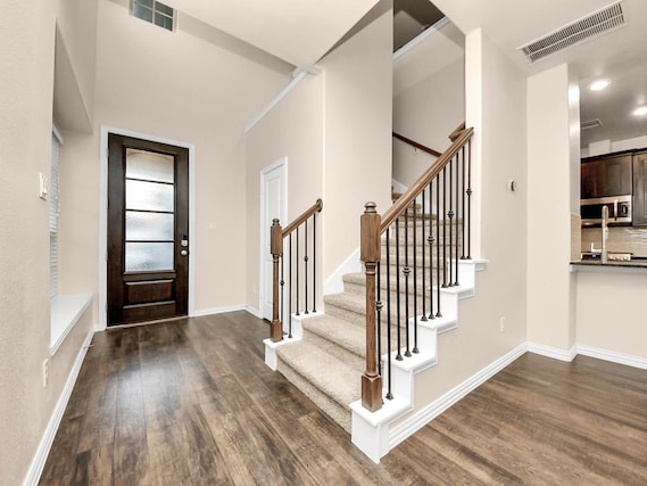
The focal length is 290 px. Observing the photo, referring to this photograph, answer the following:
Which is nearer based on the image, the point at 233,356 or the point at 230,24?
the point at 230,24

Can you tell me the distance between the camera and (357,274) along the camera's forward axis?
2924 millimetres

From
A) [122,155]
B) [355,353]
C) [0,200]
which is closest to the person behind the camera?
[0,200]

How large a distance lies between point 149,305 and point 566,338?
186 inches

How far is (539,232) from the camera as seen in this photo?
294 cm

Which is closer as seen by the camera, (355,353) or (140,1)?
(355,353)

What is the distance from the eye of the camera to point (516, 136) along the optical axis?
2.80m

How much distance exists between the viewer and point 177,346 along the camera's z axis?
9.89 ft

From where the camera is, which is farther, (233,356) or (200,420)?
(233,356)

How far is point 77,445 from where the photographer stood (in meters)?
1.56

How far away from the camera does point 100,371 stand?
243cm

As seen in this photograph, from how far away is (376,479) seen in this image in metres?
1.37

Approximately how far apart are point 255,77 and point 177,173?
5.61ft

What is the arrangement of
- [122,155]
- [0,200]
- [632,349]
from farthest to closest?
[122,155] → [632,349] → [0,200]

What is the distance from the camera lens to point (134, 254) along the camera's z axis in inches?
149

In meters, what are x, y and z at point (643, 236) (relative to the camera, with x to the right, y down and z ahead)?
(4.24, -0.09, 4.00)

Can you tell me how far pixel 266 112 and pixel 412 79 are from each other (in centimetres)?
214

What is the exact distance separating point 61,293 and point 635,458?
5011 millimetres

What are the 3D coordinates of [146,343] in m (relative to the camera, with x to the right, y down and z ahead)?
(-1.92, 1.08, 3.11)

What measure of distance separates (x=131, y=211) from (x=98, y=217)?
0.36 metres

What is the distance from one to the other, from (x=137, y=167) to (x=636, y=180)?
21.4ft

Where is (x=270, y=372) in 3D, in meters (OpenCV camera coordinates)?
(-0.45, 1.09, 2.45)

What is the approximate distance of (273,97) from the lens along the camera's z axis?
4.31 m
